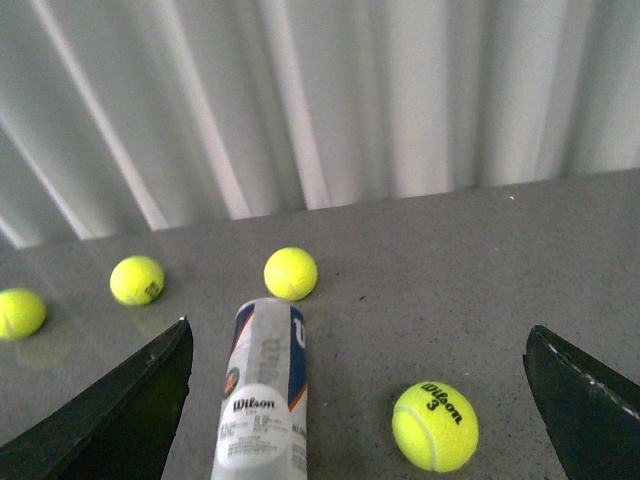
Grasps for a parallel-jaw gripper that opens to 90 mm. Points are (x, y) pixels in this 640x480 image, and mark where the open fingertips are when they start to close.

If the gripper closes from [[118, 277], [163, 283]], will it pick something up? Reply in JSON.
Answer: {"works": true}

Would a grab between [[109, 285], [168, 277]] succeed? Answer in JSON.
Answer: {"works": true}

